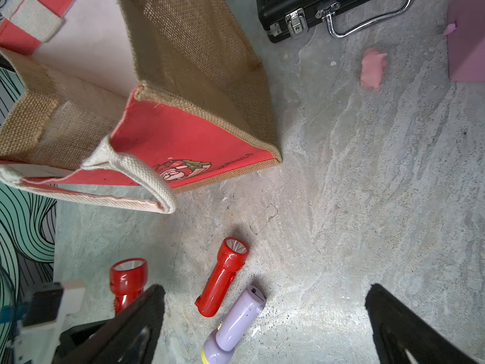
Q: On which side of the red flashlight at (x=234, y=251), left or right as the camera sees it, should a brace go so it doesn't tip when the gripper pulls it sideways?
Options: right | left
A: right
Q: In the camera's view, which way, right or left, should the red flashlight at (x=234, y=251) be pushed to move it toward the gripper?
Options: left | right
A: right
Q: Which edge of the lilac flashlight at (x=222, y=340), right or left as the camera sees it, should a person grab to hold it at the end farthest from the gripper?
Options: right | left
A: left
